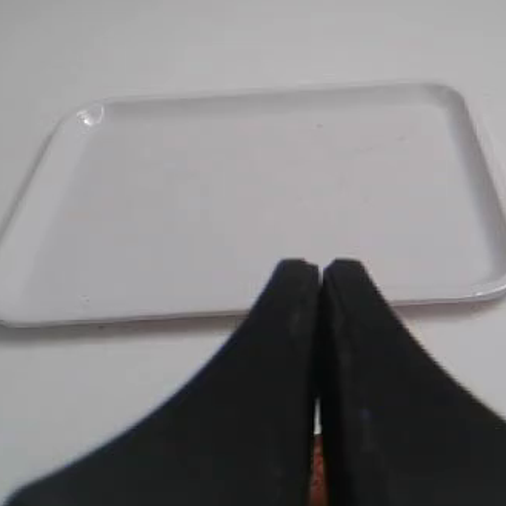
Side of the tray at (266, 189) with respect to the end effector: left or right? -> Left
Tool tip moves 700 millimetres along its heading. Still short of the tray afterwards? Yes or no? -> No
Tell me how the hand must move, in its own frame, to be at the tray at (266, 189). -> Left 22 millimetres, down 104 millimetres, forward 297 millimetres
